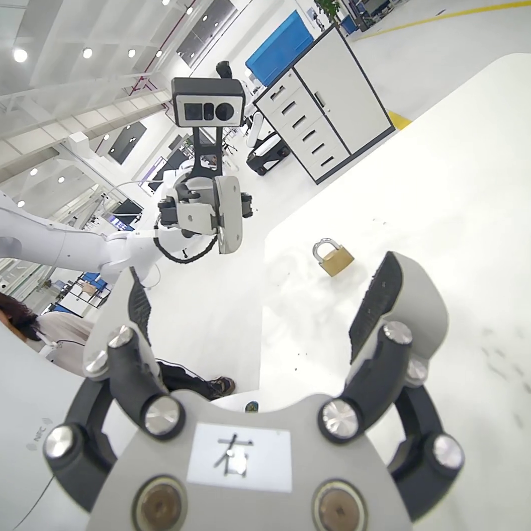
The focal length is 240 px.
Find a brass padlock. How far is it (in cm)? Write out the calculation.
Pixel: (339, 259)
Edge pixels: (320, 265), (341, 245)
Span in pixels = √((341 − 320)² + (265 − 245)²) = 29 px
True span ≈ 4.1 cm
Distance = focal length × true span / span in pixels = 240 × 4.1 / 29 = 33.9 cm
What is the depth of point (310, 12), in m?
4.51
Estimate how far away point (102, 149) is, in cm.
509.3
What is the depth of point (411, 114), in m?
1.81
